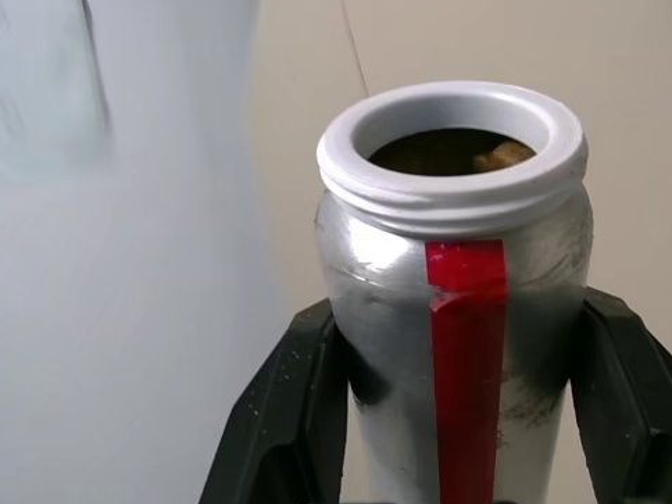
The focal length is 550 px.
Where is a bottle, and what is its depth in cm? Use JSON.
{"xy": [451, 300], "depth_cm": 8.6}
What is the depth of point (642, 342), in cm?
9.4
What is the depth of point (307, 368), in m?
0.094
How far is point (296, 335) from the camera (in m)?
0.101
